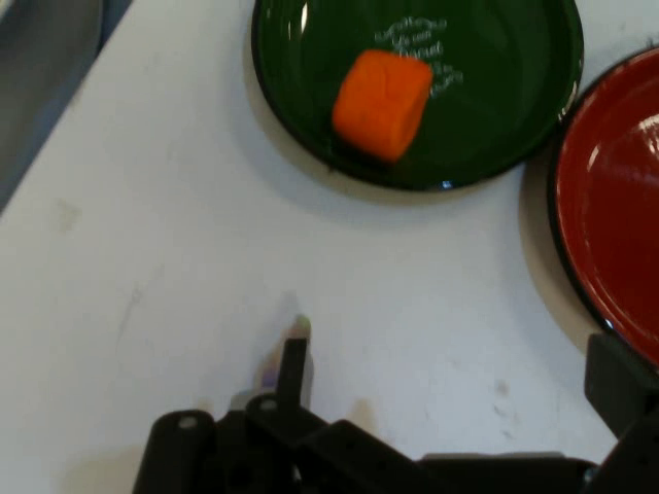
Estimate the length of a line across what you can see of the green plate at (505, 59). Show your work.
True span ≈ 20.2 cm
Opposite edges: (265, 95), (575, 95)
Span in the image = 575 - 265 = 310 px
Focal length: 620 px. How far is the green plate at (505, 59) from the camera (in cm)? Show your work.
Distance from the camera = focal length × true span / span in the image = 620 × 20.2 / 310 = 40.4 cm
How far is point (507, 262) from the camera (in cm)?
40.9
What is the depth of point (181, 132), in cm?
43.3
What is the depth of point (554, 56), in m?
0.431
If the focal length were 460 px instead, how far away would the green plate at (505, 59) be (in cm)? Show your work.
Distance from the camera = focal length × true span / span in the image = 460 × 20.2 / 310 = 30.0 cm
